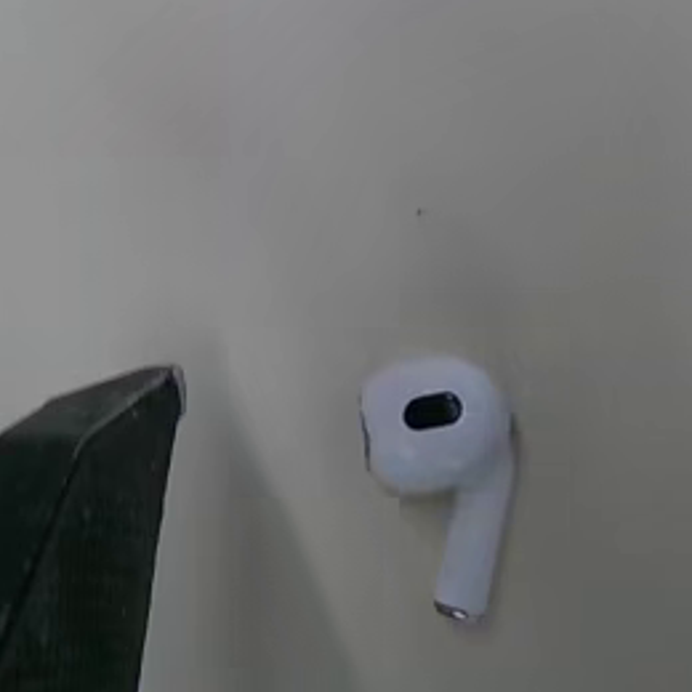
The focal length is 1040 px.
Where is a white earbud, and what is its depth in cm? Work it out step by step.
Pixel: (437, 419)
Edge pixels: (430, 357), (455, 619)
Size in the image = √((455 − 430)² + (619 − 357)²) = 263 px
Physical size ≈ 3.1 cm
Distance from the camera = focal length × physical size ÷ size in the image = 1040 × 3.1 ÷ 263 = 12.3 cm
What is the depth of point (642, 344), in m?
0.123
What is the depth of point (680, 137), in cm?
12.4
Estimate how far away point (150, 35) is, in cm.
12.0
